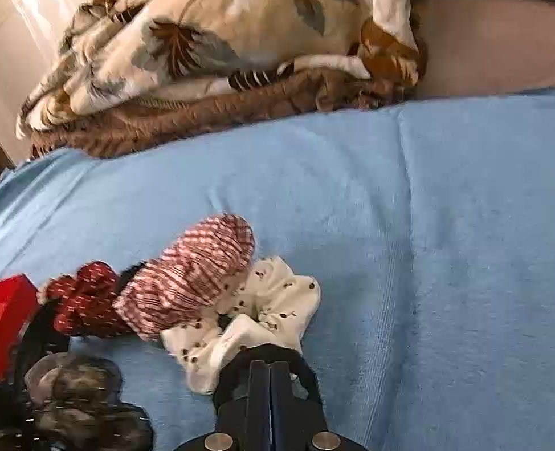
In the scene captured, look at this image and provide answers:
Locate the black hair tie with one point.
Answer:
(307,381)

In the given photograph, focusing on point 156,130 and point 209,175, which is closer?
point 209,175

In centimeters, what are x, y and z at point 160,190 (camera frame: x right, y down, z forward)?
(-13.5, -4.4, 39.3)

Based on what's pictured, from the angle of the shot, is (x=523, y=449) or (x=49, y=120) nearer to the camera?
(x=523, y=449)

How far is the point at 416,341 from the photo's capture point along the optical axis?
0.172 metres

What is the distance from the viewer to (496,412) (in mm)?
128

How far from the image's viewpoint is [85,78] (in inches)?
19.06

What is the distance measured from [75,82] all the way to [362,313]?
1.884 ft

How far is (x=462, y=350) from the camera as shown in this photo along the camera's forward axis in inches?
6.29

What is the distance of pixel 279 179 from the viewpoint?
0.332m

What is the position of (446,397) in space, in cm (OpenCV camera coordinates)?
(8.6, 8.1, 14.4)

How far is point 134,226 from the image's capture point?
34.8 cm

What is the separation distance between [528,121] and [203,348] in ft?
1.294

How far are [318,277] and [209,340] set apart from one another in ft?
0.275

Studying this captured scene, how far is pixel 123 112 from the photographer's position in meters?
0.516

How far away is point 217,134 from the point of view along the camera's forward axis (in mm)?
471

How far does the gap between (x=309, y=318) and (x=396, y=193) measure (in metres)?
0.136
